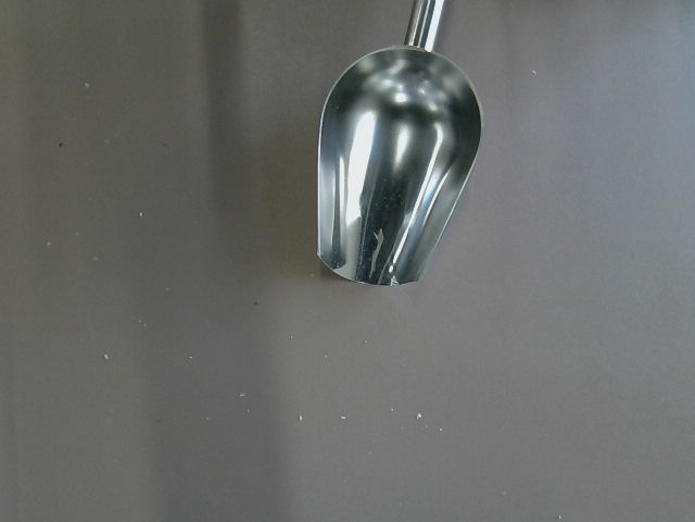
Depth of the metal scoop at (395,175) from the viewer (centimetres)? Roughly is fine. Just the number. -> 31
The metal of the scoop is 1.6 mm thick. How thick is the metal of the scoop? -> The scoop's metal is 1.6 mm thick.
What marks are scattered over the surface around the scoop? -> Small pale specks, like crumbs, are scattered over it.
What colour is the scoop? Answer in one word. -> Silver
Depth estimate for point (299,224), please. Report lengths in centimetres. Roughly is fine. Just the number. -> 34
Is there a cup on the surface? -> No, there isn't.
